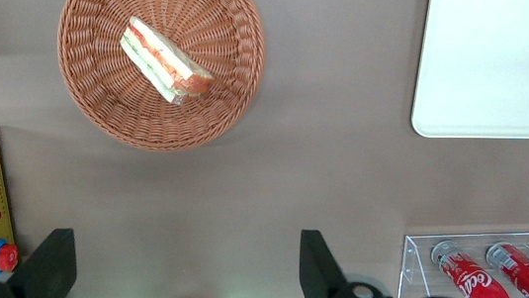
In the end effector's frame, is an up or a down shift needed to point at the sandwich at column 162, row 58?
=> Up
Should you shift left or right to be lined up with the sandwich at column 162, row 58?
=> Left
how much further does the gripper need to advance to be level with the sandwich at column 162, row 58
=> Around 0.354 m
